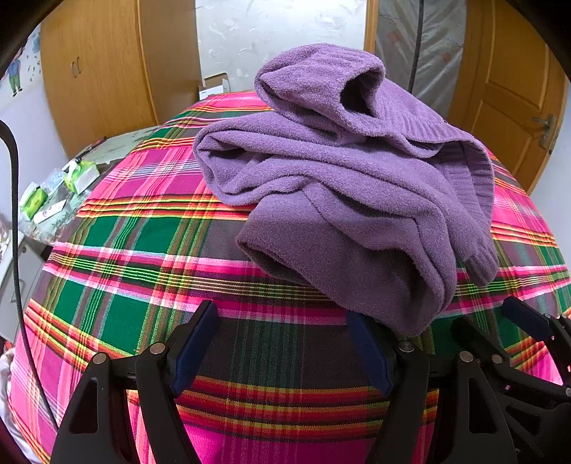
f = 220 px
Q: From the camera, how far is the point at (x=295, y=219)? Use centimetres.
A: Around 9.7 centimetres.
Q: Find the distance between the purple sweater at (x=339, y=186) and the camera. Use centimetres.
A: 8.9 centimetres.
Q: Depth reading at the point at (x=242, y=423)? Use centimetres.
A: The camera is 8.5 centimetres from the point at (x=242, y=423).
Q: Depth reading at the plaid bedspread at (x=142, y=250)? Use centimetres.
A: Its depth is about 15.3 centimetres.
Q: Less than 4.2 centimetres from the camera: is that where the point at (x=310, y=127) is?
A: no
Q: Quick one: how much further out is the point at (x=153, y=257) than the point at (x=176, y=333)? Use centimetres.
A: 7.0 centimetres behind.
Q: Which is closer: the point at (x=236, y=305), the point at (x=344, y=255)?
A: The point at (x=344, y=255) is closer.
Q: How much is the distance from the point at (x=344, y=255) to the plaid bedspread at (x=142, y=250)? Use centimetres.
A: Roughly 15.4 centimetres in a straight line.
